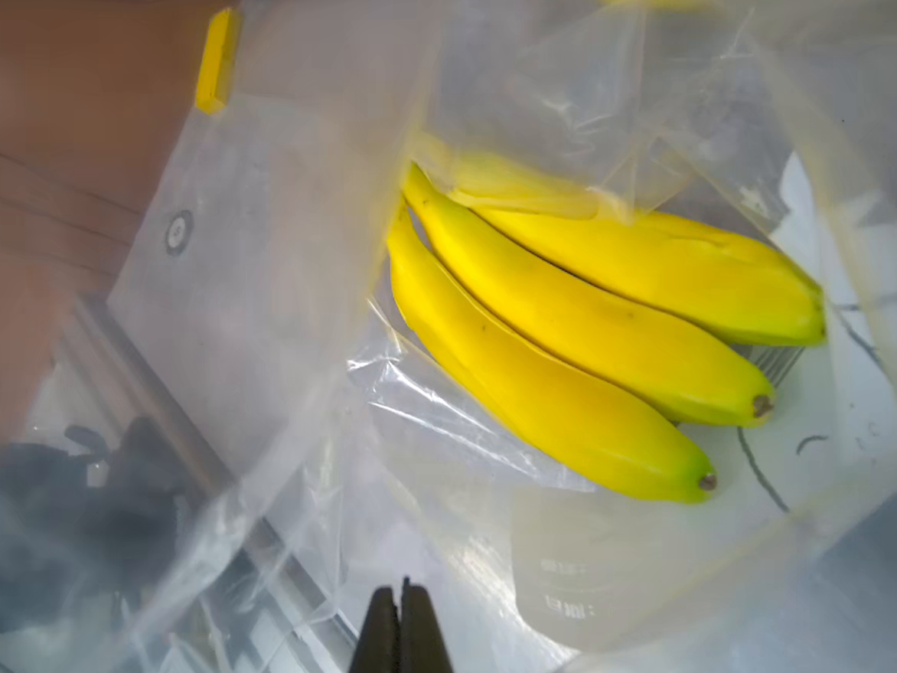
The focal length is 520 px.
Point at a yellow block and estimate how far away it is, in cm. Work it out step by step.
Location: (215, 75)
Endpoints: (208, 113), (229, 8)
Size in pixels = √((229 − 208)² + (113 − 8)²) = 107 px
Physical size ≈ 9.5 cm
Distance = focal length × physical size ÷ size in pixels = 520 × 9.5 ÷ 107 = 46.2 cm
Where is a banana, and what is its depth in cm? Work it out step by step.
Location: (578, 416)
Endpoints: (390, 263), (682, 502)
Size in pixels = √((682 − 390)² + (502 − 263)²) = 377 px
Physical size ≈ 14.2 cm
Distance = focal length × physical size ÷ size in pixels = 520 × 14.2 ÷ 377 = 19.6 cm
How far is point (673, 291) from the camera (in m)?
0.18
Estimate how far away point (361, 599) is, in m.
0.27
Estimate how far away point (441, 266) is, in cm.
22.4
